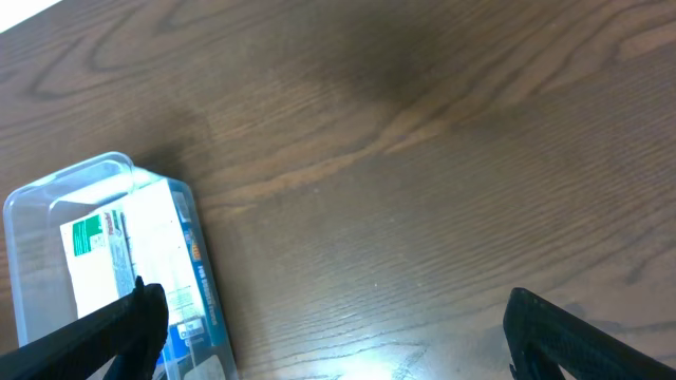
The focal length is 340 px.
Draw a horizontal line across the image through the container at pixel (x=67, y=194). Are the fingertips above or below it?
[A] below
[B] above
A
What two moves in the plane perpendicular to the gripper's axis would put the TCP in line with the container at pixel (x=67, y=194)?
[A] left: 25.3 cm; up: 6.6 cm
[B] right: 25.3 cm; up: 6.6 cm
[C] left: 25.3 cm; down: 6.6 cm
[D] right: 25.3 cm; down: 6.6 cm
C
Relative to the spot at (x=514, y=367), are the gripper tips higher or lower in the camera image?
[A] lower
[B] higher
B
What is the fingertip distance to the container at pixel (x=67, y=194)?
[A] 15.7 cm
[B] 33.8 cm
B
